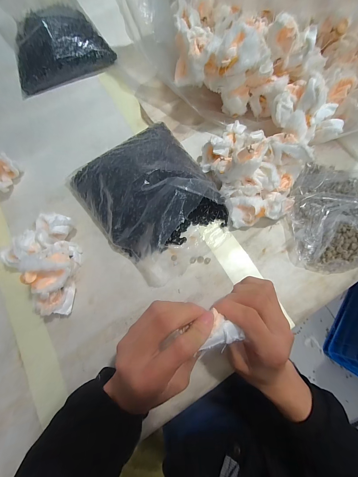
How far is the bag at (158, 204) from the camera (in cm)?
34.5
